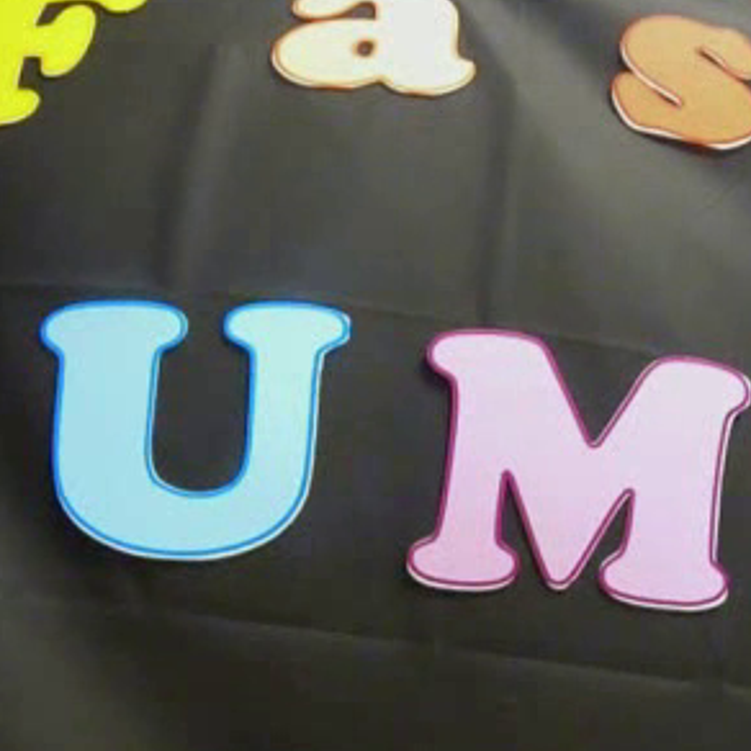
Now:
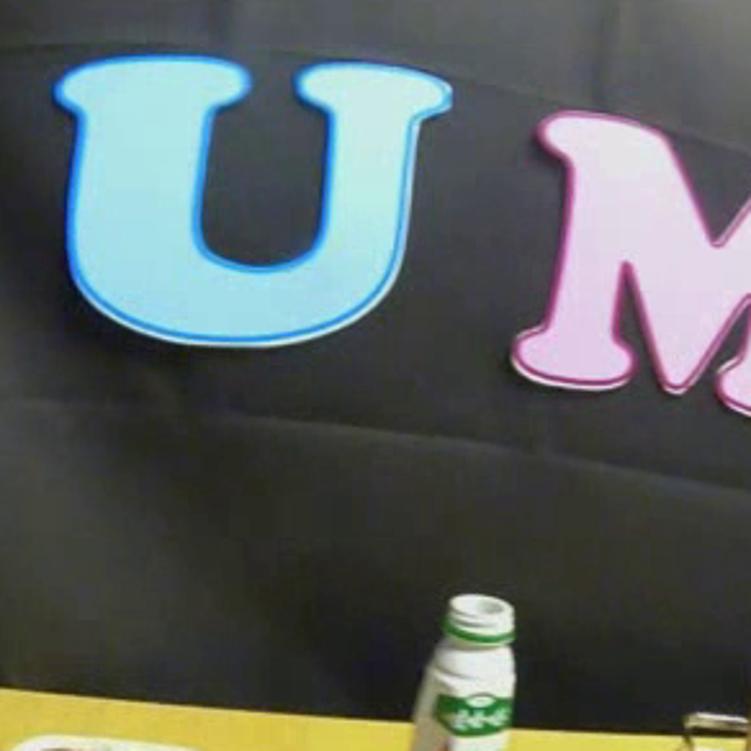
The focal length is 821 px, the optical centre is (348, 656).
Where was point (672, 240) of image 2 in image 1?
[551, 445]
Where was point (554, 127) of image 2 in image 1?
[440, 347]
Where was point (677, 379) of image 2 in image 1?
[560, 576]
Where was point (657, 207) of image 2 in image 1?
[536, 415]
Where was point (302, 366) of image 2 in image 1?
[235, 574]
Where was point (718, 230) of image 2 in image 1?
[595, 430]
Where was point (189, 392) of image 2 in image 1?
[149, 592]
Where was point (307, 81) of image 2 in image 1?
[232, 322]
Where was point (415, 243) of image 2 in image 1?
[321, 467]
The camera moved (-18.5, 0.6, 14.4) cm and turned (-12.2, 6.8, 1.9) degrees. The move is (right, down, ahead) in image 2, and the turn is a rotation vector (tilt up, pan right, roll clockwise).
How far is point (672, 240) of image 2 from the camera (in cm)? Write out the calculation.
Same point in image 1: (551, 445)
Lens distortion: too large to triangulate
Estimated depth: about 60.5 cm
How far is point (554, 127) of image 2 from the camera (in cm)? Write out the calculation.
Same point in image 1: (440, 347)
Lens distortion: too large to triangulate
Estimated depth: about 55.2 cm
